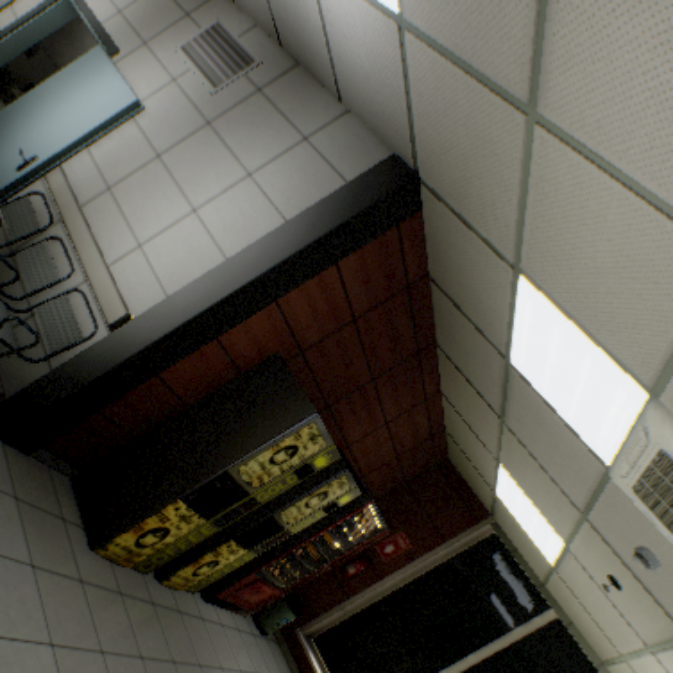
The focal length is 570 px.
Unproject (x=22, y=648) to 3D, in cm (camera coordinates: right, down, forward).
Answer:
(-159, 158, 252)

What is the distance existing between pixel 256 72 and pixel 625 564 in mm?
4845

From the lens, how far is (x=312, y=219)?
402cm

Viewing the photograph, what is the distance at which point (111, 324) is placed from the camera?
389 centimetres

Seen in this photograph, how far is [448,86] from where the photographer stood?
314cm

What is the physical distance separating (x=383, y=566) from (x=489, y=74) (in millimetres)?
6246

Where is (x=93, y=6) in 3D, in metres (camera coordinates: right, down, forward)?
(-2.67, -3.50, 6.53)

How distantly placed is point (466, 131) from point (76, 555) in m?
3.51

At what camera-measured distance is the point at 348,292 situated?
449 cm

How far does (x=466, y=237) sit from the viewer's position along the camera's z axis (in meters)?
3.85

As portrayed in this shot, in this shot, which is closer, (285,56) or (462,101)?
(462,101)

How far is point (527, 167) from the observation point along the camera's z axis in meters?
2.91

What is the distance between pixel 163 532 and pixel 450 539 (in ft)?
15.0

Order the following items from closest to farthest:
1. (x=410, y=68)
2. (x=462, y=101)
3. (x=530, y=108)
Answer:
(x=530, y=108)
(x=462, y=101)
(x=410, y=68)

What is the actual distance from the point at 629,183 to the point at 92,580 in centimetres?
372

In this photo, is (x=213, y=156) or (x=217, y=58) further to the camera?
(x=217, y=58)

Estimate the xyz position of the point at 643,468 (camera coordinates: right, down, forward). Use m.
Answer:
(1.61, 0.73, 3.20)

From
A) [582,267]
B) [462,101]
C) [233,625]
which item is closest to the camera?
[582,267]

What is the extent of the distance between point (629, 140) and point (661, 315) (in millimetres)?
737

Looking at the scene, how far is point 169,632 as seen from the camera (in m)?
4.20

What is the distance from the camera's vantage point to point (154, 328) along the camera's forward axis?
12.5 feet

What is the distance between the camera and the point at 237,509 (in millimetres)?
4395

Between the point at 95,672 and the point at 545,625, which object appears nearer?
the point at 95,672
